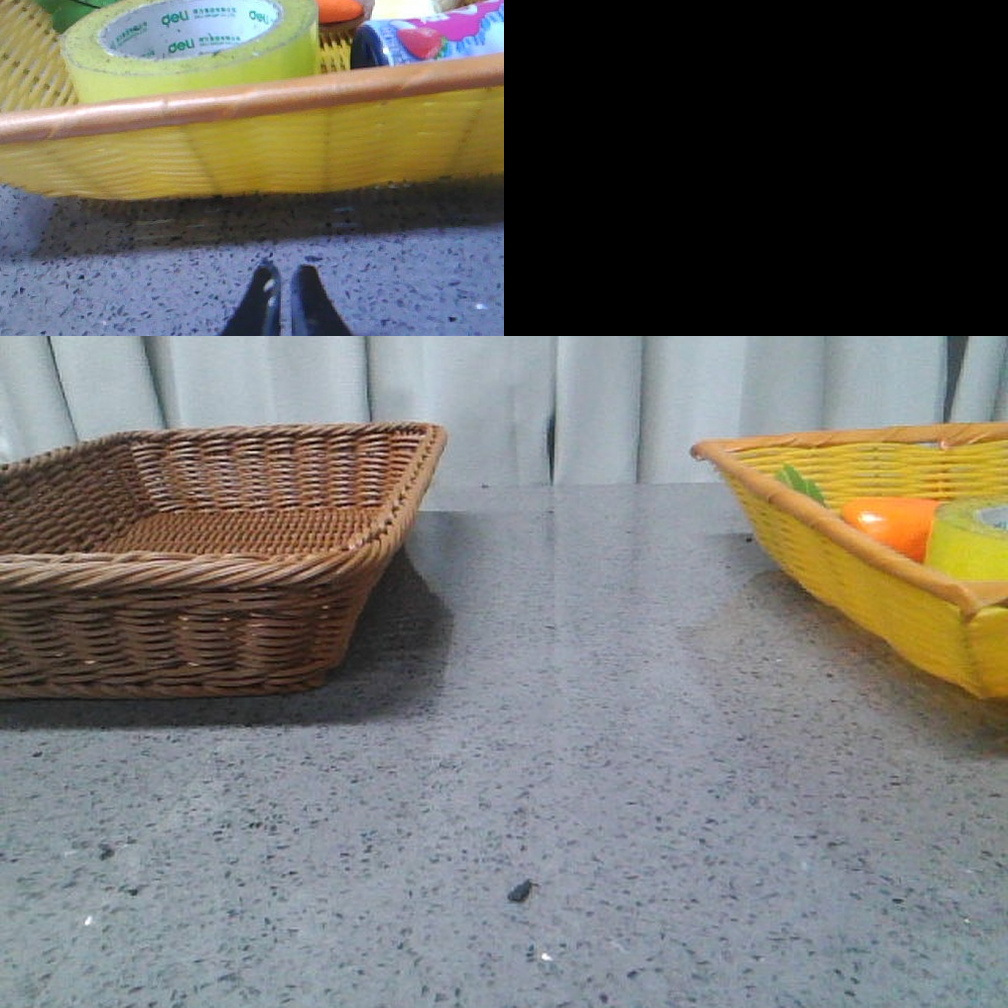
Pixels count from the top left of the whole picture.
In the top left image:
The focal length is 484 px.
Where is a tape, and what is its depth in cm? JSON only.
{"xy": [191, 35], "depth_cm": 25.6}
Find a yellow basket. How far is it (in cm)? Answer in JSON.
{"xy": [285, 139], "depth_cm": 15.1}
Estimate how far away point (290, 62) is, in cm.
18.5
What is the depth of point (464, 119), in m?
0.144
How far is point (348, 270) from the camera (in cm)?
17.0
